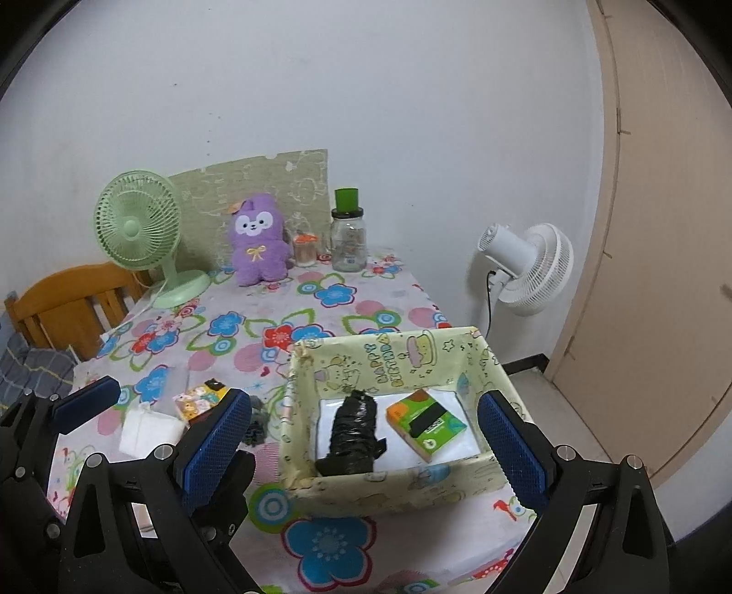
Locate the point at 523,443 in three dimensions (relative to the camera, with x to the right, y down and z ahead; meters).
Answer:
(0.050, 0.041, 0.071)

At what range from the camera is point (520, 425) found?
0.078 metres

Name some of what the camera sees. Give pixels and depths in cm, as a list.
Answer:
- box (393,487): 15.8 cm

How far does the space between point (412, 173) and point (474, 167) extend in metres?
0.199

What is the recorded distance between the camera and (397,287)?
581 mm

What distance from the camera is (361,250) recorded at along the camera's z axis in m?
0.631

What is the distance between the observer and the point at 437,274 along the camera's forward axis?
2.852 ft

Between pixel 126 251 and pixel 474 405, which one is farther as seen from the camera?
pixel 126 251

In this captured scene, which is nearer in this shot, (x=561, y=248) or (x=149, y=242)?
(x=149, y=242)

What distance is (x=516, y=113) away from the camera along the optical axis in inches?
24.01

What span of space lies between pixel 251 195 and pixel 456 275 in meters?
0.666

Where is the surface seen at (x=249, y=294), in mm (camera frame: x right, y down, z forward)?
(-247, -42, 576)

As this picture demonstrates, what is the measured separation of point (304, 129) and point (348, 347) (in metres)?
0.579

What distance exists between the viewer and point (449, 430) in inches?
10.03

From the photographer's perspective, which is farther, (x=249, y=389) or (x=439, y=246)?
(x=439, y=246)

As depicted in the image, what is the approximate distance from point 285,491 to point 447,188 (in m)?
0.796

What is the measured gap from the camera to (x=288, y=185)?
64.5 cm

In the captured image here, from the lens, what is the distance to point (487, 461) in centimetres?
16.5
